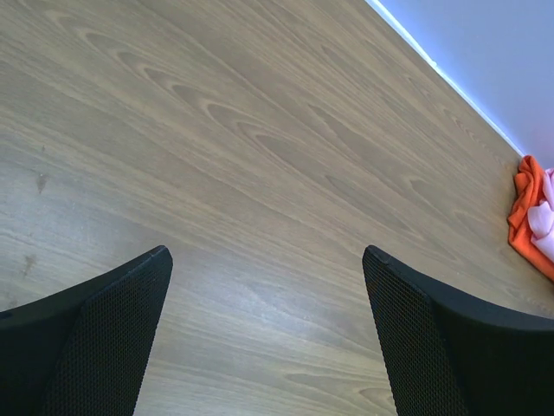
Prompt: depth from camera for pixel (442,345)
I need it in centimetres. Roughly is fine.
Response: Approx. 8 centimetres

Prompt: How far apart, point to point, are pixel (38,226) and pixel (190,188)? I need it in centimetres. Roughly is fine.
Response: Approx. 12 centimetres

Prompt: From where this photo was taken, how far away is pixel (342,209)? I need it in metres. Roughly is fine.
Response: Approx. 0.40 metres

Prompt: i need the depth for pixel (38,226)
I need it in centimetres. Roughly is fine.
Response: Approx. 24 centimetres

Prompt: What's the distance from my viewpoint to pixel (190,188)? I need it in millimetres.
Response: Approx. 303 millimetres

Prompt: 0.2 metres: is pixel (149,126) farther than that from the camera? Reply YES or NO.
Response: YES

